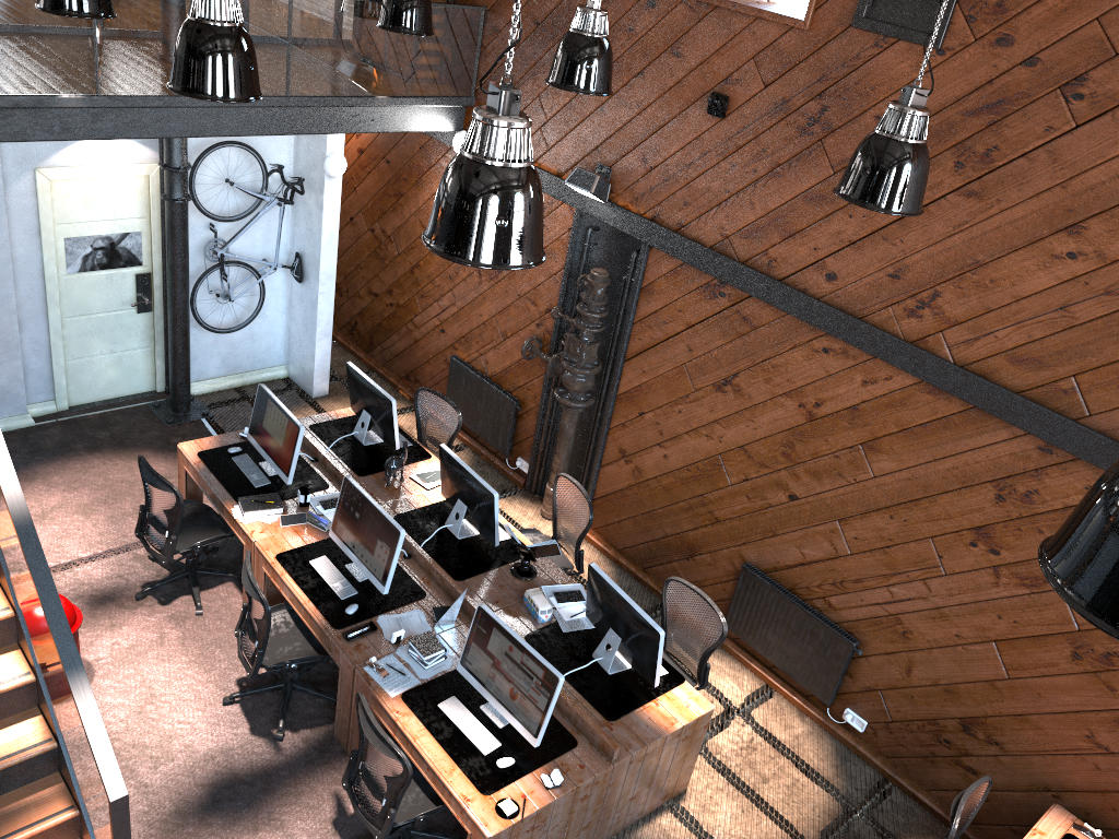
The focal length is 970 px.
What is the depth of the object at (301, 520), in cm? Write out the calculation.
Edges: (280, 516), (330, 523)
Physical size ≈ 35.4 cm
Apparent size = √((330 − 280)² + (523 − 516)²) = 50 px
Depth = focal length × physical size / apparent size = 970 × 35.4 / 50 = 686.8 cm
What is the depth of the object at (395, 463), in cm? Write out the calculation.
Edges: (403, 438), (393, 486)
Physical size ≈ 37.8 cm
Apparent size = √((403 − 393)² + (486 − 438)²) = 49 px
Depth = focal length × physical size / apparent size = 970 × 37.8 / 49 = 748.3 cm
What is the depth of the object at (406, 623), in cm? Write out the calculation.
Edges: (380, 628), (425, 615)
Physical size ≈ 30.0 cm
Apparent size = √((425 − 380)² + (628 − 615)²) = 47 px
Depth = focal length × physical size / apparent size = 970 × 30.0 / 47 = 619.1 cm
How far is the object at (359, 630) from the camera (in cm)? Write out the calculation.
Edges: (344, 638), (375, 624)
Physical size ≈ 20.9 cm
Apparent size = √((375 − 344)² + (638 − 624)²) = 34 px
Depth = focal length × physical size / apparent size = 970 × 20.9 / 34 = 596.3 cm
